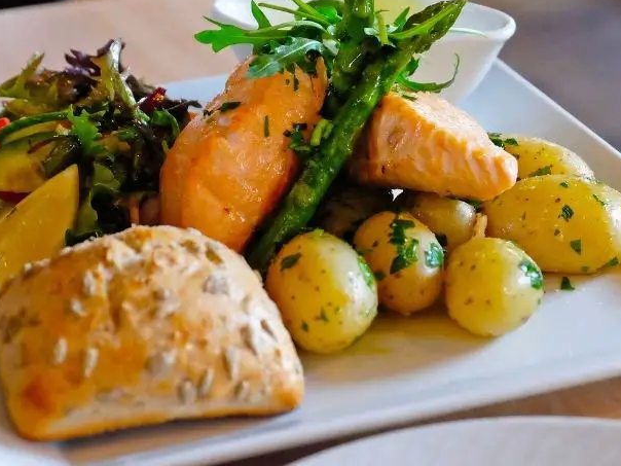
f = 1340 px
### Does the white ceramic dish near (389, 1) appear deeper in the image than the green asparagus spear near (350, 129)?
Yep.

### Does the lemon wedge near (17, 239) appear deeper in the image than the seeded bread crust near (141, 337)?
Yep.

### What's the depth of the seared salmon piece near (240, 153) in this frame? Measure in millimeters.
About 434 millimeters.

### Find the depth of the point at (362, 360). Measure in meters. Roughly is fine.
About 0.41 meters.

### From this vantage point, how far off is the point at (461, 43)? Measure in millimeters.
About 538 millimeters.

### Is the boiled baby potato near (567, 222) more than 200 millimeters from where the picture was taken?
Yep.

